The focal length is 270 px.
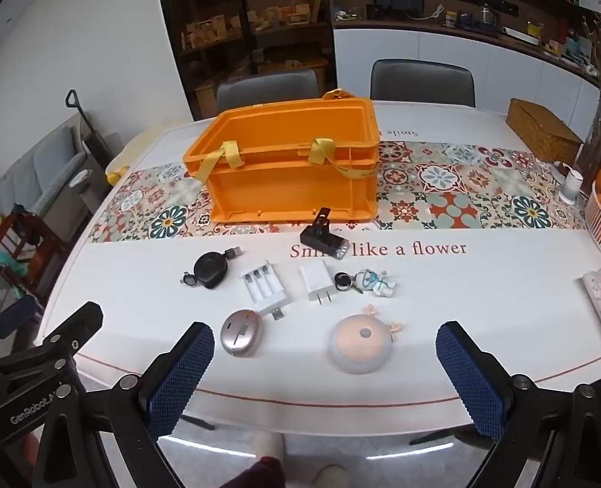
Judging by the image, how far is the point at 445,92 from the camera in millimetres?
731

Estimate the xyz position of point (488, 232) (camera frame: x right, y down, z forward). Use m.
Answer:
(0.316, -0.020, 0.379)

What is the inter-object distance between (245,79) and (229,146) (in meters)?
0.66

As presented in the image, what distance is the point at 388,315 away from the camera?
324 millimetres

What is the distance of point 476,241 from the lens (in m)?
0.37

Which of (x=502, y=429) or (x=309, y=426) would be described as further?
(x=309, y=426)

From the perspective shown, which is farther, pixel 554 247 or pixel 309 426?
pixel 554 247

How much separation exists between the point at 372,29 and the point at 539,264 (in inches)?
45.82

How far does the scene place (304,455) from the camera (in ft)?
2.48

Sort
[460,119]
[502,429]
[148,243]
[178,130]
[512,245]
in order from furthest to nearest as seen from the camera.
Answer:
1. [178,130]
2. [460,119]
3. [148,243]
4. [512,245]
5. [502,429]

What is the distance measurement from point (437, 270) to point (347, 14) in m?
1.35

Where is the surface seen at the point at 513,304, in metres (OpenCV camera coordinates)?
(0.300, 0.086, 0.291)

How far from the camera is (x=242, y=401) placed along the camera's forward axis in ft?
0.92

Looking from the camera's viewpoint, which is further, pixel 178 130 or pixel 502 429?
pixel 178 130

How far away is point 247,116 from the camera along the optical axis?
0.49 m

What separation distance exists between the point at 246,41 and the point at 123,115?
126.2cm

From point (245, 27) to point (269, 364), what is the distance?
1432mm

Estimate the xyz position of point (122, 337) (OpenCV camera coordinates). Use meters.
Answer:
(-0.295, 0.148, 0.355)

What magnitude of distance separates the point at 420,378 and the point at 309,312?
0.16m

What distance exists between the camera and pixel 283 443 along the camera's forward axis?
0.79 metres

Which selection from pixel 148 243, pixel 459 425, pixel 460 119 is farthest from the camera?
pixel 460 119

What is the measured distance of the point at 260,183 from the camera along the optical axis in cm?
41.0

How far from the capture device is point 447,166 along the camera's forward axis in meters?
0.51
